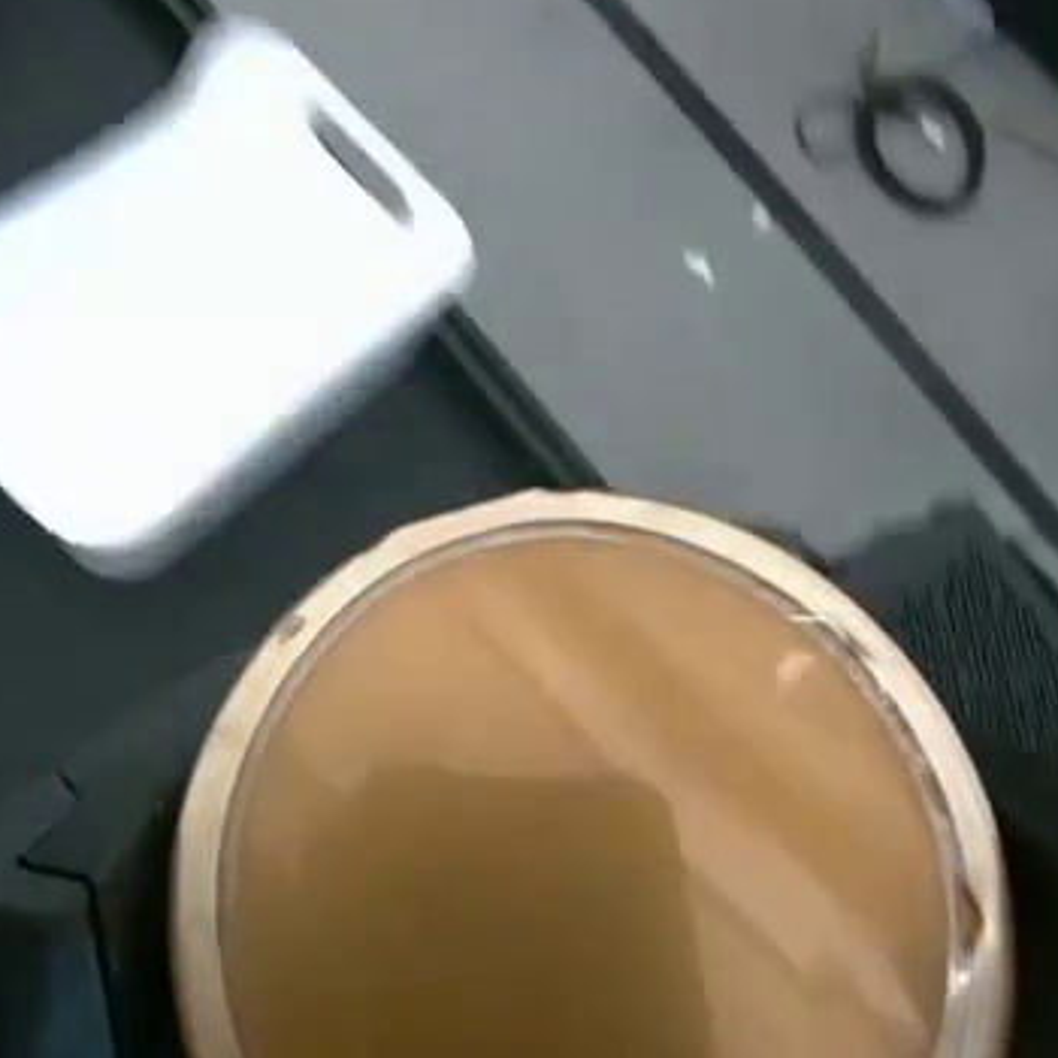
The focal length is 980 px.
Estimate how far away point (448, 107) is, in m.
1.547
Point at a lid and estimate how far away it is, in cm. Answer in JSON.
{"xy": [587, 823], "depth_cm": 7.4}
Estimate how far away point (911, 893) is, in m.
0.070
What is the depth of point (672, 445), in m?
1.481
